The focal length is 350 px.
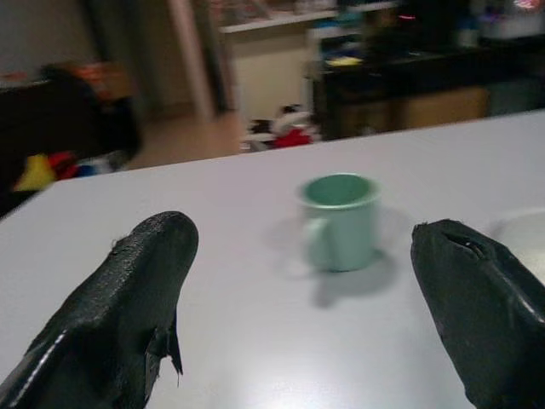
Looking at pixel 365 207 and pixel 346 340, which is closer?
pixel 346 340

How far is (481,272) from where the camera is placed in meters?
0.070

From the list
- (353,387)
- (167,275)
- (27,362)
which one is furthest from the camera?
(353,387)

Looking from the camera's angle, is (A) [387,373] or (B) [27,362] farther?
(A) [387,373]

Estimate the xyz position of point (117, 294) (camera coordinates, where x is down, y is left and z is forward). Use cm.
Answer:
(1.6, 2.8, 6.2)

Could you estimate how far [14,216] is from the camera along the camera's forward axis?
24.53 inches

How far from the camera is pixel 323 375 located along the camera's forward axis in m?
0.259

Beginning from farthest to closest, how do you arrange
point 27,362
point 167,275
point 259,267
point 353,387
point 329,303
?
1. point 259,267
2. point 329,303
3. point 353,387
4. point 167,275
5. point 27,362

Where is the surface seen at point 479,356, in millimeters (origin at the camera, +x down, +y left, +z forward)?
(32, -42, 71)

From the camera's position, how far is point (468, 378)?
0.076 m

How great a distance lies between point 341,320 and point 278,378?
0.075m

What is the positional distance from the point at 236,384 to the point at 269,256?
0.520 ft

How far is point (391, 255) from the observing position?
37.0 cm

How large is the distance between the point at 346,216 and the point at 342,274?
0.206 ft

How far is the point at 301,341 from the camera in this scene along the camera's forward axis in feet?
0.952

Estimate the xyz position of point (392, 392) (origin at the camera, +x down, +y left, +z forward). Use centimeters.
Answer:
(13.0, -8.1, 23.9)

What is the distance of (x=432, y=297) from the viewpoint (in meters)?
0.090

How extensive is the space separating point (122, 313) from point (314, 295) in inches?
11.40

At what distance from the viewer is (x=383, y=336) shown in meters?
0.281

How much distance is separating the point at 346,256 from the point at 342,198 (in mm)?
70

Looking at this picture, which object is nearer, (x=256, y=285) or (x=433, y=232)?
(x=433, y=232)

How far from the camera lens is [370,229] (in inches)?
13.99

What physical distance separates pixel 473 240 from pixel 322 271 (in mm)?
291
